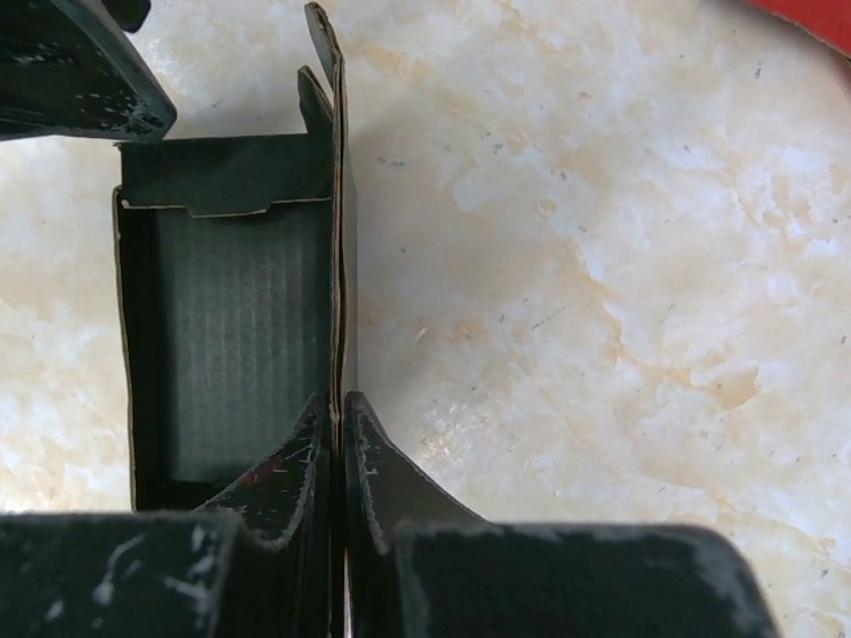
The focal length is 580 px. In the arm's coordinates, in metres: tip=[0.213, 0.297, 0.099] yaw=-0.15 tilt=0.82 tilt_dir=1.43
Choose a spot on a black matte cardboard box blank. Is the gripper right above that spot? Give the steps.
Black matte cardboard box blank: pixel (233, 205)
Going straight down, the gripper lands at: (347, 363)
Error right in the image ≈ -0.040 m
Error up in the image ≈ 0.060 m
Image right, in the arm's axes = (cos(yaw), sin(yaw)) = (cos(-0.15), sin(-0.15)) = (0.989, -0.149)
Image up, in the arm's axes = (-sin(yaw), cos(yaw)) = (0.149, 0.989)
Move = error right × image right + error up × image up = -0.040 × (0.989, -0.149) + 0.060 × (0.149, 0.989) = (-0.031, 0.065) m
Goal = tip + move = (0.213, 0.297) + (-0.031, 0.065) = (0.182, 0.362) m
Distance to move = √((-0.031)² + 0.065²) = 0.072 m
Lined up (within 0.02 m)? 0.072 ≥ 0.02, so no
